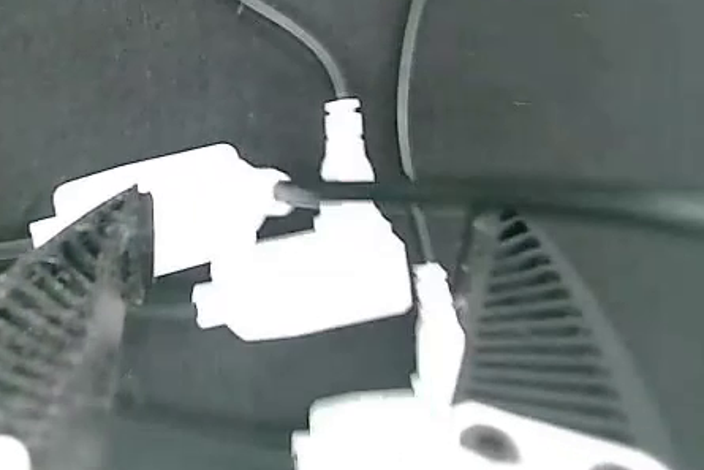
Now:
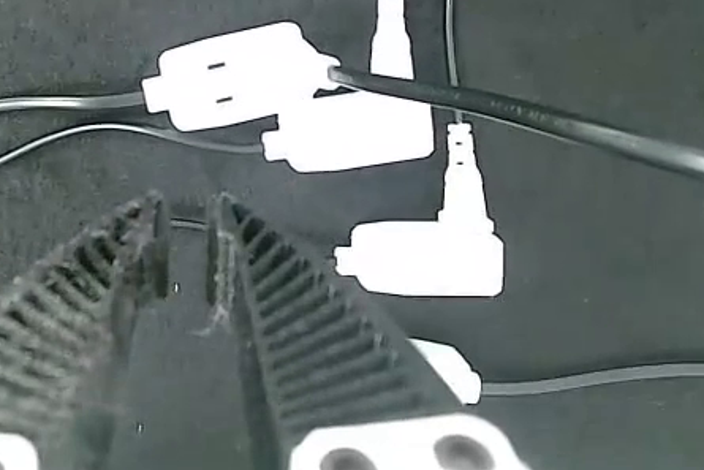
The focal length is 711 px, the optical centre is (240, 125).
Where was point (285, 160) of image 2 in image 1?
[225, 326]
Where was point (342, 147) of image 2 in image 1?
[294, 302]
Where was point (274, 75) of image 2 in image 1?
[207, 210]
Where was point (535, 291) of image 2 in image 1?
out of view
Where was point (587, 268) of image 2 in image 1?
hidden
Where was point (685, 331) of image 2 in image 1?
out of view
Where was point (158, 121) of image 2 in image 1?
hidden
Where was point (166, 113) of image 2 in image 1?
hidden
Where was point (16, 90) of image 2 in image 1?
out of view
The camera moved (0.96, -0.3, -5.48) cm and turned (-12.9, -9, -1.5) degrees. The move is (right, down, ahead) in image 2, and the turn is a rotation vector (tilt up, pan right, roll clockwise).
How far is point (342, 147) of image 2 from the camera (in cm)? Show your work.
In image 1: (294, 302)
Lens distortion: small
With the camera's turn undone = (294, 302) rotated by (12.9, 9, 1.5) degrees = (403, 143)
Shift in x = 403 - 342 = 61 px
Pixels from centre = 403 - 240 = 163 px
Depth = (focal length * move right - pixels from centre * move ahead) / shift = (711 * 0.96 - 163 * (-5.48)) / 61 = (682.56 - (-893.24)) / 61 = 1575.8 / 61 = 25.8 cm
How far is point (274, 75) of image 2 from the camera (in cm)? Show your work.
In image 1: (207, 210)
Lens distortion: small
With the camera's turn undone = (207, 210) rotated by (12.9, 9, 1.5) degrees = (319, 50)
Shift in x = 319 - 274 = 45 px
Pixels from centre = 319 - 240 = 79 px
Depth = (focal length * move right - pixels from centre * move ahead) / shift = (711 * 0.96 - 79 * (-5.48)) / 45 = (682.56 - (-432.92)) / 45 = 1115.48 / 45 = 24.8 cm
